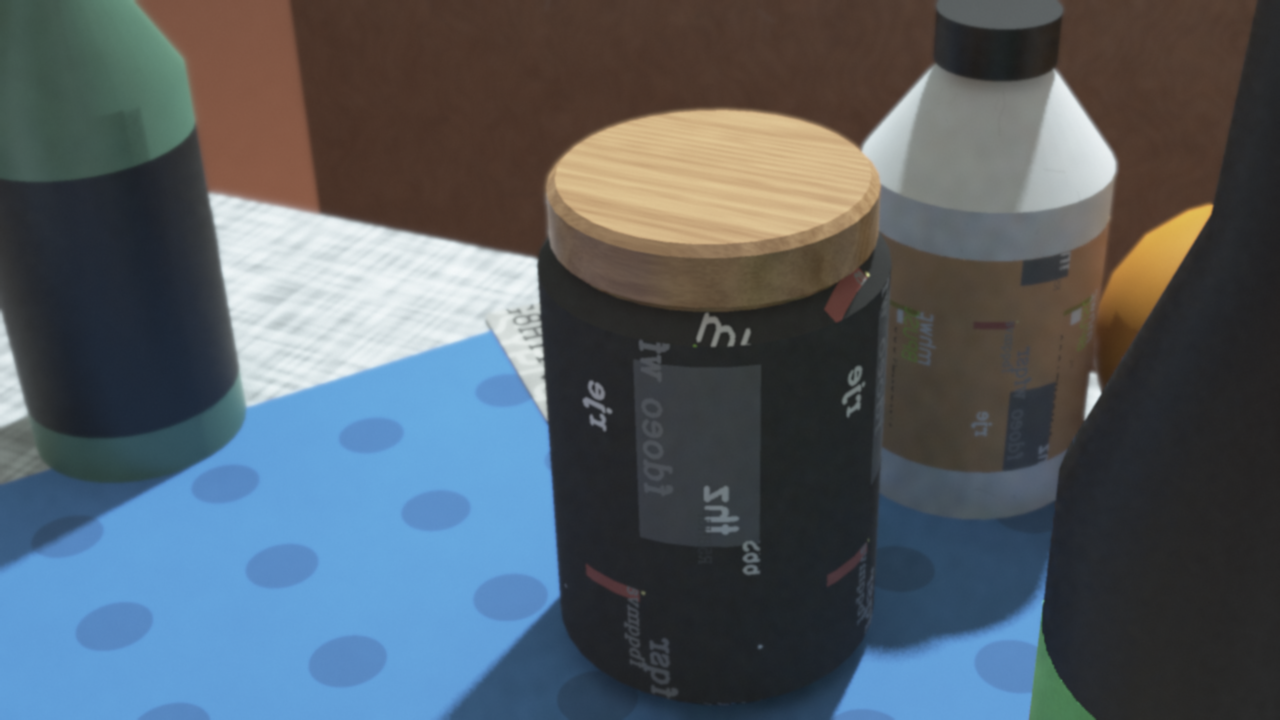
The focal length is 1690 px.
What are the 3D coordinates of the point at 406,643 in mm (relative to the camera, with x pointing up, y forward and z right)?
(-69, 411, -57)

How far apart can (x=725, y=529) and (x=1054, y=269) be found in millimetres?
115

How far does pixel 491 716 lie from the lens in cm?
38.8

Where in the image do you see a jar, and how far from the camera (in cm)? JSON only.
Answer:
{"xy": [715, 400], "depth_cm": 33.9}

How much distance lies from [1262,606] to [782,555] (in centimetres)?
17.2

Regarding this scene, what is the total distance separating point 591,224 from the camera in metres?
0.336

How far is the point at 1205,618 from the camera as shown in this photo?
0.652ft

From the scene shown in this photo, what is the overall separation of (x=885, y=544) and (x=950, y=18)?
0.441ft

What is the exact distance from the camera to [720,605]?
36.6 centimetres

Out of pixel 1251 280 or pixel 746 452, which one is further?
pixel 746 452

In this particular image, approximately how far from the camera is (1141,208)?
636 mm

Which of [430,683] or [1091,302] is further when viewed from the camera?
[1091,302]

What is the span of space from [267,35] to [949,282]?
2.619 metres

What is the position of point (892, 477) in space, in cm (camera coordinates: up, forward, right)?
(-3.1, 45.2, 6.7)

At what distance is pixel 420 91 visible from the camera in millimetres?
760

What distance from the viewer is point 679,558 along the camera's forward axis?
361 millimetres

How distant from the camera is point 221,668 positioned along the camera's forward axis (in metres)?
0.405

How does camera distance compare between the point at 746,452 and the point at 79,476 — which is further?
the point at 79,476
